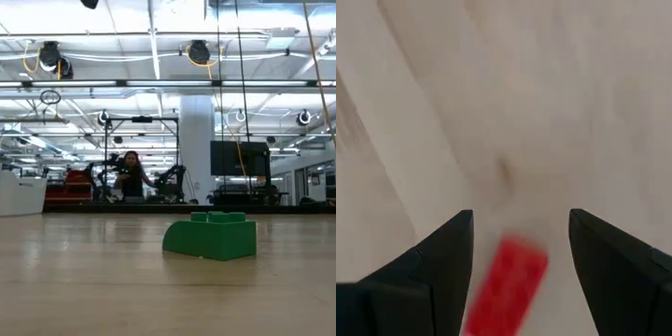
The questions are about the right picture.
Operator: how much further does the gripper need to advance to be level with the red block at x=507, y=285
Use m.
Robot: 0.053 m
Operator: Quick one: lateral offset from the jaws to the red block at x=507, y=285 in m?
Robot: 0.001 m left
